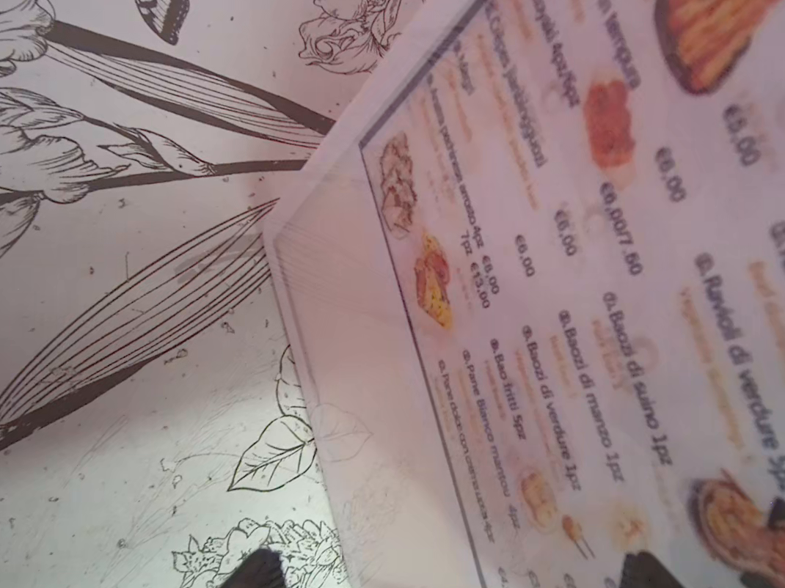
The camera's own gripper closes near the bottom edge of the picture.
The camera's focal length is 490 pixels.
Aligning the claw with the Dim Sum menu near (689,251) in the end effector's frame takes 4.0 cm to the right and 5.7 cm up.
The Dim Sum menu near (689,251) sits 8.5 cm from the camera.
